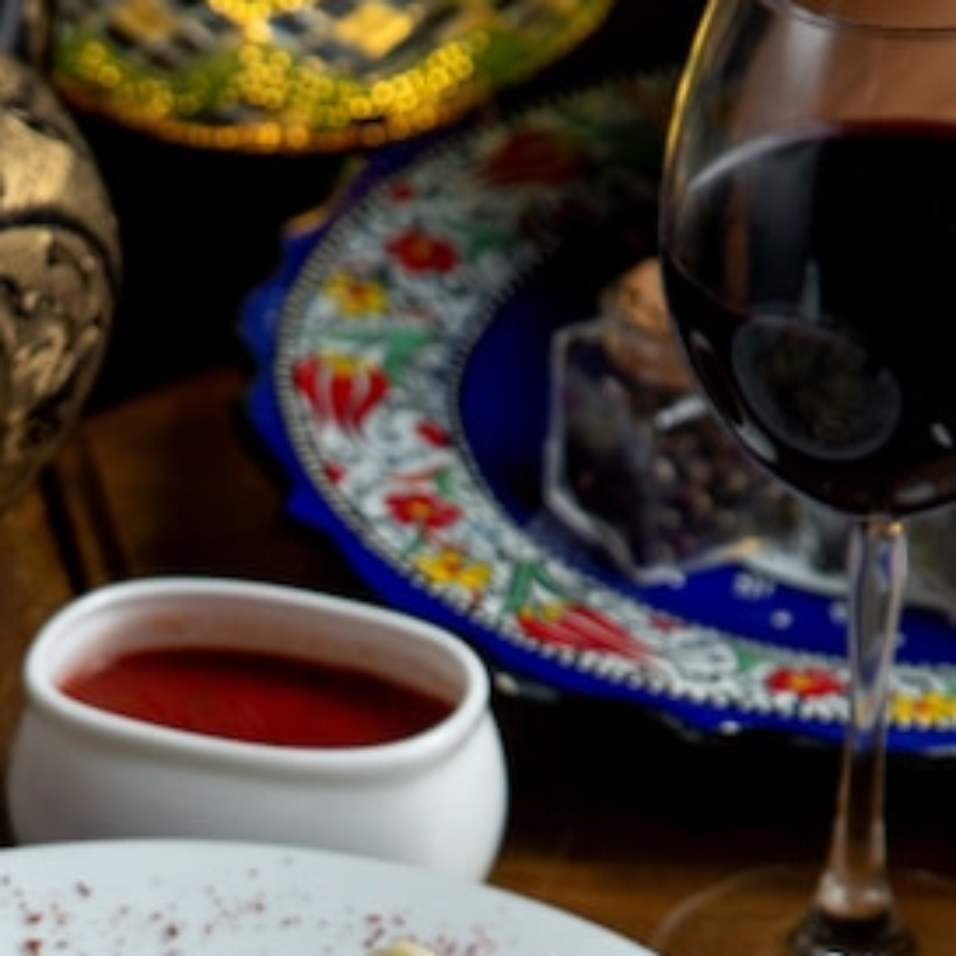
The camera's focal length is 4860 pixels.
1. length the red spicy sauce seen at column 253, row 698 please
About 3.3in
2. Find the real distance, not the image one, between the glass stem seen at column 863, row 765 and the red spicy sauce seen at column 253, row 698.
About 5.4in
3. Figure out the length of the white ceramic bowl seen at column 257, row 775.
About 4.0in
